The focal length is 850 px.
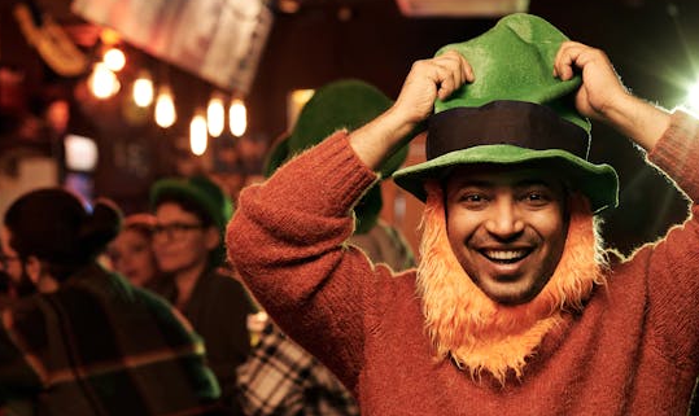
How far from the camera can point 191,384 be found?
119 inches

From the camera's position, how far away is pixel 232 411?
119 inches

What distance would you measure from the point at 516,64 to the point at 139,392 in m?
1.87

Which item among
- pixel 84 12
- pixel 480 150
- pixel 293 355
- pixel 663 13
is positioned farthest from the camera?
pixel 663 13

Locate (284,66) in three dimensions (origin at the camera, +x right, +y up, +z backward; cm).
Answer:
(-68, 149, -897)

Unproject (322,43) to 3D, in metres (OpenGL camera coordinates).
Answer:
(-0.29, 1.72, -8.92)

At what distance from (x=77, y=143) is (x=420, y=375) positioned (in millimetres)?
8716

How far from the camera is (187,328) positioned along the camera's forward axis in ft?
10.2

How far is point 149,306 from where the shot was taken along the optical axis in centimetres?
303

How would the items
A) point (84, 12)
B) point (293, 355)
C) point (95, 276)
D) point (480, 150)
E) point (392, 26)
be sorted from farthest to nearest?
point (392, 26)
point (84, 12)
point (95, 276)
point (293, 355)
point (480, 150)

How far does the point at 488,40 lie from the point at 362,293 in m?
0.53

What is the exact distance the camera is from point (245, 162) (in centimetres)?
900

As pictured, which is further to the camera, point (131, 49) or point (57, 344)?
point (131, 49)

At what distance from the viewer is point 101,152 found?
10.1m

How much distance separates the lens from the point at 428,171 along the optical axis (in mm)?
1535

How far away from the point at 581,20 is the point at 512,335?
250 inches

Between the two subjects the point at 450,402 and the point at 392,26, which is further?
the point at 392,26

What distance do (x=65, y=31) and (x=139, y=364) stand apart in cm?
743

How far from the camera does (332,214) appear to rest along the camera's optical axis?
157 centimetres

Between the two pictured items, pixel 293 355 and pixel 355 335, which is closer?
pixel 355 335

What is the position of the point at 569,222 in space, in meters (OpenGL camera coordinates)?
(0.41, -0.03, -1.57)

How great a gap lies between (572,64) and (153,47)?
4346 mm

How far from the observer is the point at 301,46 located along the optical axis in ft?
29.3
